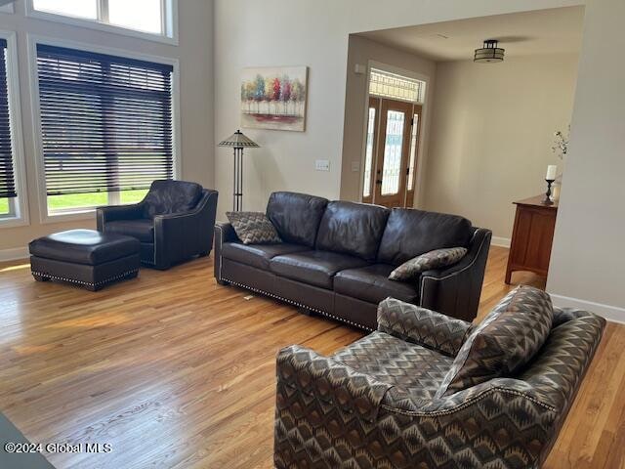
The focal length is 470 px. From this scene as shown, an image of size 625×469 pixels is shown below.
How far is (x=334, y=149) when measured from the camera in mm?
5766

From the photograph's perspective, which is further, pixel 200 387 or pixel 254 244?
pixel 254 244

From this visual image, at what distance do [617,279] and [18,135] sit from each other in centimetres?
611

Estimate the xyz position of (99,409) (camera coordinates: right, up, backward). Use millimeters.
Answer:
(-1147, -942, -2527)

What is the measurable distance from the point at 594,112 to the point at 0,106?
578cm

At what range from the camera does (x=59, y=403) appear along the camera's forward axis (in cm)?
256

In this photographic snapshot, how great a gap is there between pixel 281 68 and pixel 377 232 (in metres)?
3.07

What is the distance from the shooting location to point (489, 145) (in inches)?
275

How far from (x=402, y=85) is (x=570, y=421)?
17.4ft

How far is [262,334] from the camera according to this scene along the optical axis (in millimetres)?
3586

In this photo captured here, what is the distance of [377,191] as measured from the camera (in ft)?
22.3

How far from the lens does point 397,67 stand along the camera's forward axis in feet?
21.0

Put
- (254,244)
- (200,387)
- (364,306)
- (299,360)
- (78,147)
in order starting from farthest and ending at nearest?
(78,147) > (254,244) > (364,306) > (200,387) > (299,360)

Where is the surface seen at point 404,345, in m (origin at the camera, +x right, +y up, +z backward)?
(0.47, -0.57, -2.40)

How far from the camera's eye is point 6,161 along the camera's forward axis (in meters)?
5.13

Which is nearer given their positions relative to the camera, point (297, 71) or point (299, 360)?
point (299, 360)

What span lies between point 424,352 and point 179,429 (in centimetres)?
130

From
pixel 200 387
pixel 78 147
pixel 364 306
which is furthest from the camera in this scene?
pixel 78 147

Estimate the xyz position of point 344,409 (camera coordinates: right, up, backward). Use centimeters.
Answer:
(12, -66, -178)

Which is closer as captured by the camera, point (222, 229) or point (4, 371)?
point (4, 371)

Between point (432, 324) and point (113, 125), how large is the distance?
509cm

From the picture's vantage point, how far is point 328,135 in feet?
19.0

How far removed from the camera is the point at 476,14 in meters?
4.48
